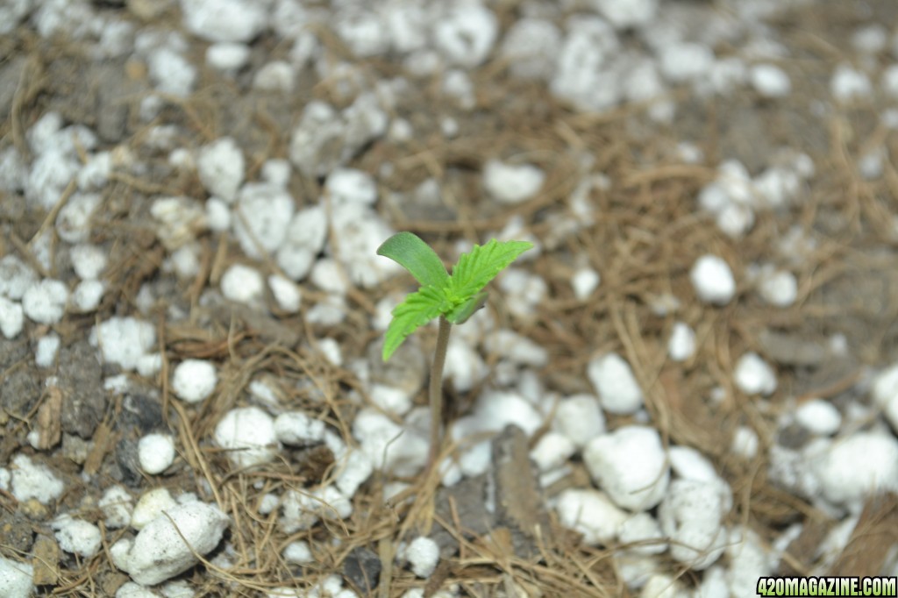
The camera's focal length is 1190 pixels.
Prompt: Could you estimate how far the green leaf at 482,266 is from the camera? Answer in cm. Leave out the unit.
Response: 12.9

Prompt: Compute the depth of the seedling at 442,302 in camera coordinates. Answer in cm. Leave out the unit.
Response: 12.9

Prompt: In this image, is the white pebble at 171,543 over 8 centimeters away from the camera?
Response: Yes.

